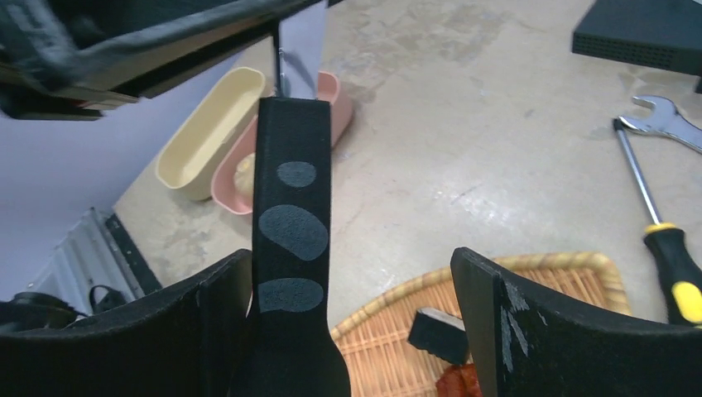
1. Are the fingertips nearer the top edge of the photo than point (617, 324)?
Yep
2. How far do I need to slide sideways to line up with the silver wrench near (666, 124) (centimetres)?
23.5 cm right
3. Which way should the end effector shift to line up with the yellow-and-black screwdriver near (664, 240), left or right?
Right
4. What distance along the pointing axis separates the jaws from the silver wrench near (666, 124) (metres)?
Approx. 0.144 m
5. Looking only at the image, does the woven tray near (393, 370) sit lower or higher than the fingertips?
Lower
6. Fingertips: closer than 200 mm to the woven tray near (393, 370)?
Yep
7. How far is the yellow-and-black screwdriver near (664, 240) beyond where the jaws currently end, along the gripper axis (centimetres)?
Approx. 5.4 cm
